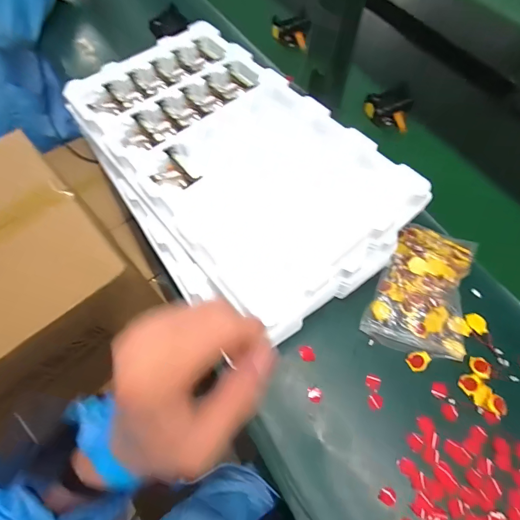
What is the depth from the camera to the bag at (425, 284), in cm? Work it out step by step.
Edges: (447, 236), (407, 351)
True size across the view ~ 15.2 cm
Size in pixels = sqrt((447 - 407)**2 + (351 - 236)**2) = 122 px
Focal length ~ 330 px
Depth = focal length * true size / size in pixels = 330 * 15.2 / 122 = 41.1 cm
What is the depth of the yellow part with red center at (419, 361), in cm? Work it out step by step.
Edges: (405, 360), (431, 360)
True size across the view ~ 3.1 cm
Size in pixels = 431 - 405 = 26 px
Depth = focal length * true size / size in pixels = 330 * 3.1 / 26 = 39.3 cm
